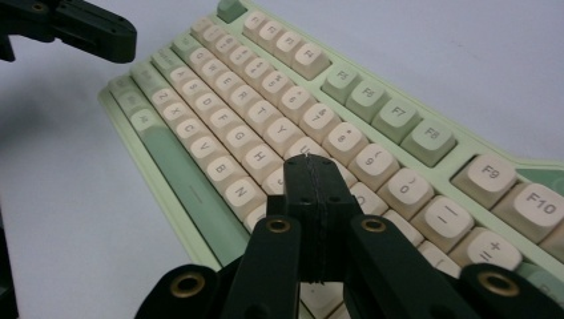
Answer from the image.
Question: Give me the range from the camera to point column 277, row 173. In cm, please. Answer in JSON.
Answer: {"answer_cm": 14.7}

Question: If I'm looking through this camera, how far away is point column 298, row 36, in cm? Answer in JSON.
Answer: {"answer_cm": 18.7}

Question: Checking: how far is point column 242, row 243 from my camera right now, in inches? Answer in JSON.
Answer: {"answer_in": 5.2}

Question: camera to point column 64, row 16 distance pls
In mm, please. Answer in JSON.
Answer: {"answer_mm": 150}

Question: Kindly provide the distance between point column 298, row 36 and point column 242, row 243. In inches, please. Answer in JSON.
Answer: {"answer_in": 5.3}

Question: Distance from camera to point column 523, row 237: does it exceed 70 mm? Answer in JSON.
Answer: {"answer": true}

